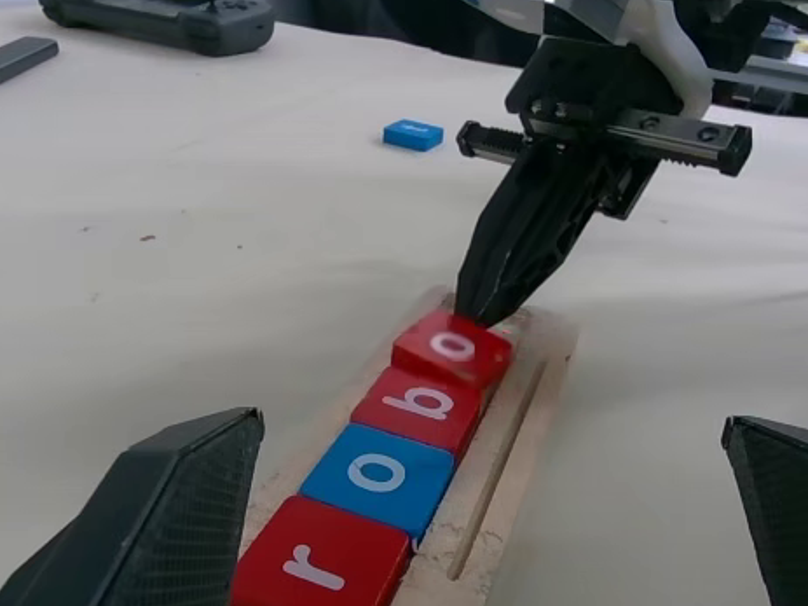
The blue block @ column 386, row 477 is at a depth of 0.170 metres.
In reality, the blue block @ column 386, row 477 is 0.032 metres wide.
